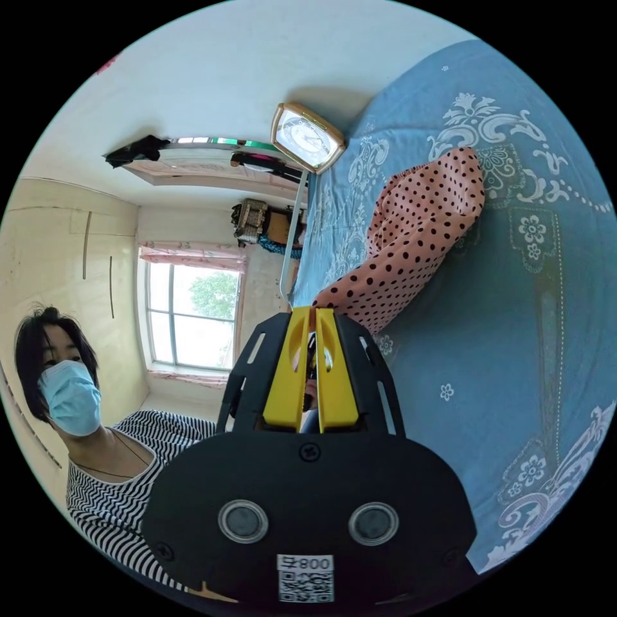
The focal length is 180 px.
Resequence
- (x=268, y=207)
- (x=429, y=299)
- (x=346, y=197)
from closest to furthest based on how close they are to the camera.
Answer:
(x=429, y=299) < (x=346, y=197) < (x=268, y=207)

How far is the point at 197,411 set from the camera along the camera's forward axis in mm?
4269

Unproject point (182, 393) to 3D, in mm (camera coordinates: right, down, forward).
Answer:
(-3717, 2312, 4150)

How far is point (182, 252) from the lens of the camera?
10.750ft

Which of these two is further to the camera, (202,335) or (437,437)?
(202,335)

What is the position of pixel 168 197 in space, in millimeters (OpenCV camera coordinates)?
(-2758, -2231, 2387)

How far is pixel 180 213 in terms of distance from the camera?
3008 mm

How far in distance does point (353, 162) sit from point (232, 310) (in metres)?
4.245

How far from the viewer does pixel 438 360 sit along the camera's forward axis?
0.282 meters

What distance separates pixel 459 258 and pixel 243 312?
4.345 meters

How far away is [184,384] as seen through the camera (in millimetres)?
4166

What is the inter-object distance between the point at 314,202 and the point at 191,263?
3486 mm

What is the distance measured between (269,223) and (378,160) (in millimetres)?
2744

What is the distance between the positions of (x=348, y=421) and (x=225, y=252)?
13.551ft

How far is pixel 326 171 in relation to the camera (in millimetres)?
1016

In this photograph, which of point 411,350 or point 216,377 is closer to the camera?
point 411,350

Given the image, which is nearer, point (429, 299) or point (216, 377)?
point (429, 299)

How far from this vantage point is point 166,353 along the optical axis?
4220mm

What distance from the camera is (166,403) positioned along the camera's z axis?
13.008ft

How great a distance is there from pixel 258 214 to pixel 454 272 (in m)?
3.028

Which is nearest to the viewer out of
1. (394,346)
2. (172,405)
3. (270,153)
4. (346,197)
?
(394,346)

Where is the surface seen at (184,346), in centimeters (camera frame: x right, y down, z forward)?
(-358.0, 92.9, 431.0)

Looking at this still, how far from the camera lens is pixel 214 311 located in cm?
417.9
